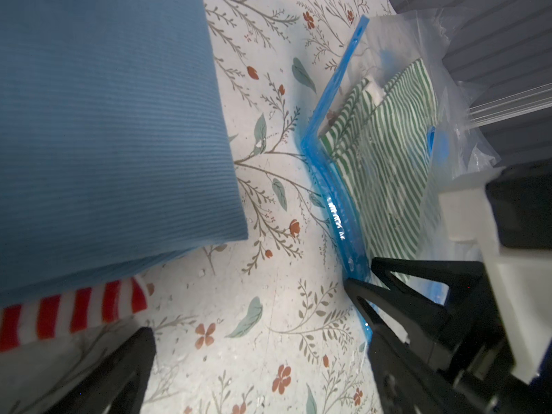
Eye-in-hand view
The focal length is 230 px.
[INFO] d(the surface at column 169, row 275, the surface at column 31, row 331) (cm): 4.8
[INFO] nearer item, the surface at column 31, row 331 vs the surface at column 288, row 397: surface at column 31, row 331
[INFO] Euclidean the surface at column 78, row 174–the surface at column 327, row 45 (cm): 23.6
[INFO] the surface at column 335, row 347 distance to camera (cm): 19.4
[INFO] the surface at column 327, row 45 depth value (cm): 22.4
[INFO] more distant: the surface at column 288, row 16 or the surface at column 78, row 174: surface at column 288, row 16
